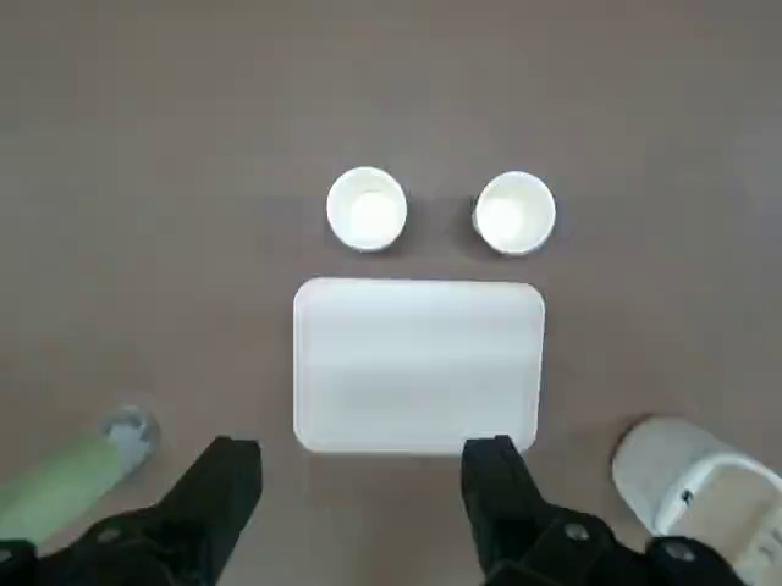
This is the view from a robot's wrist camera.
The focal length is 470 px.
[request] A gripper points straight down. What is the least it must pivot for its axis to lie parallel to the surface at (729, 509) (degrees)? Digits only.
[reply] 72
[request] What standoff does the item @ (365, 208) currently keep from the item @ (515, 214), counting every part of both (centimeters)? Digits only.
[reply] 8.3
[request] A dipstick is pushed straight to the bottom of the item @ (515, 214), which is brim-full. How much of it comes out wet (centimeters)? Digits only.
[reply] 10.3
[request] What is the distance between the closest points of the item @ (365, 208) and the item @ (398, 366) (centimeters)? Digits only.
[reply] 3.8
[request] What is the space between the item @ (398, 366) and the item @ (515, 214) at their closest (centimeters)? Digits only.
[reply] 3.8
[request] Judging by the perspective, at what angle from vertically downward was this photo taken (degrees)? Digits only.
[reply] 6
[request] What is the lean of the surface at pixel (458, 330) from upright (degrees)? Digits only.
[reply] 90
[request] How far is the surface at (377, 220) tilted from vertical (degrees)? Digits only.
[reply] 88
